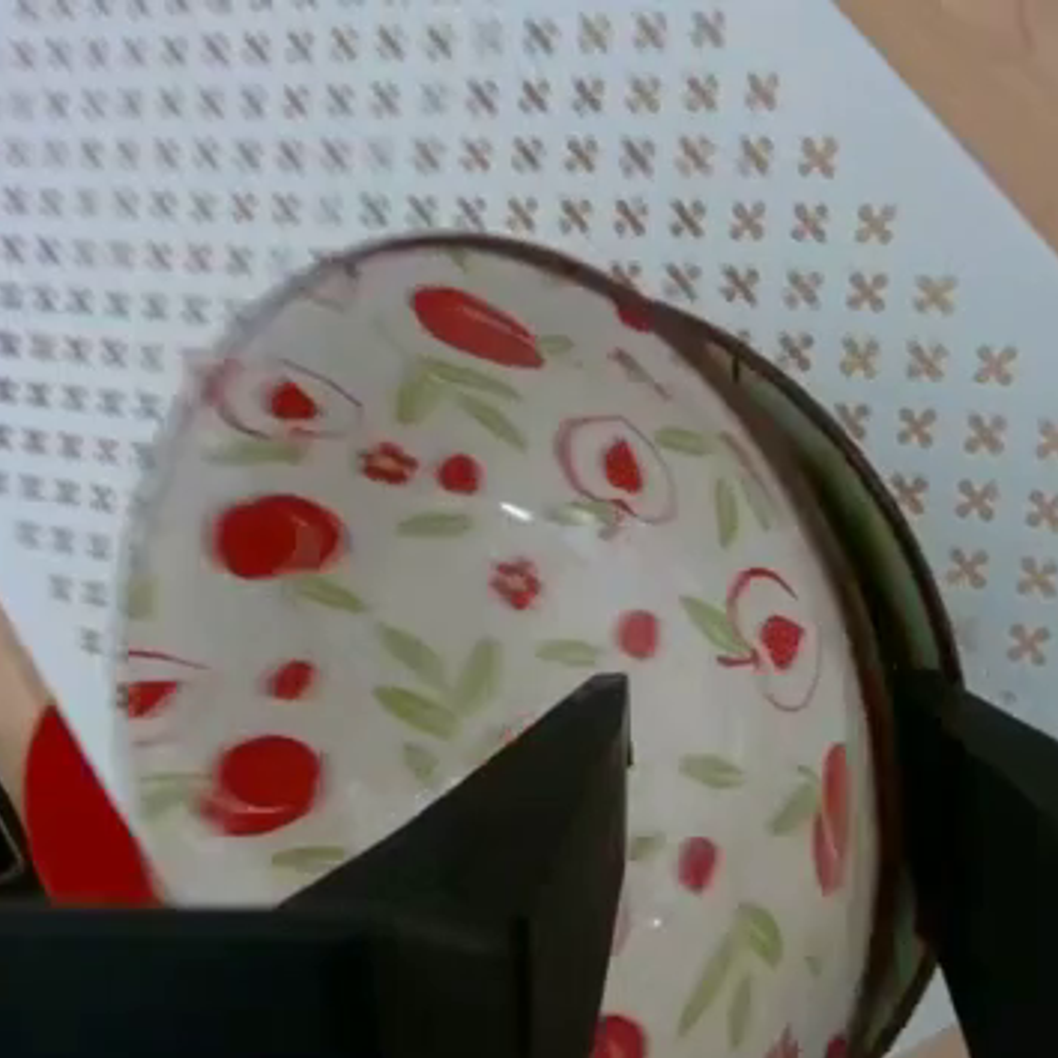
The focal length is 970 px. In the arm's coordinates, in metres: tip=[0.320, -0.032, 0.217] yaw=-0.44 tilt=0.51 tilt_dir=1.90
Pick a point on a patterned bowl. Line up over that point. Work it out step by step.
Patterned bowl: at (372, 428)
Where the gripper would land: (849, 650)
Error right in the image: about -0.056 m
Error up in the image: about 0.034 m
Image right, in the arm's axes = (cos(yaw), sin(yaw)) = (cos(-0.44), sin(-0.44)) = (0.905, -0.426)
Image up, in the arm's axes = (-sin(yaw), cos(yaw)) = (0.426, 0.905)
Move = error right * image right + error up * image up = -0.056 * (0.905, -0.426) + 0.034 * (0.426, 0.905) = (-0.036, 0.055) m
New position = tip + move = (0.320, -0.032) + (-0.036, 0.055) = (0.284, 0.023) m
Length of the move = sqrt((-0.036)^2 + 0.055^2) = 0.066 m
Lined up to begin with (within 0.02 m)? 0.066 >= 0.02, so no
